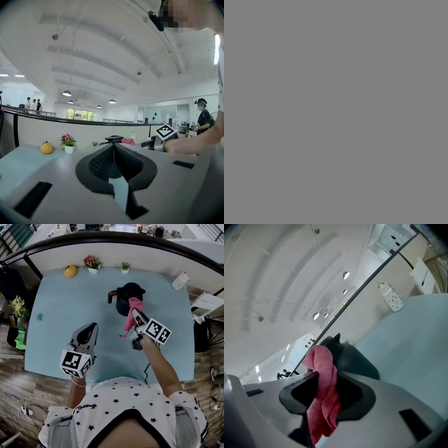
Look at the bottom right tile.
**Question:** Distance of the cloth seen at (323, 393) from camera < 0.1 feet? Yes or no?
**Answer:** No.

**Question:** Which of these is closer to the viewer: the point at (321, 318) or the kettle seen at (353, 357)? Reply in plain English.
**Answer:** The kettle seen at (353, 357), it seems.

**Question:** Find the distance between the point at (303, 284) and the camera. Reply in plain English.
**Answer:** Maybe 8.9 feet.

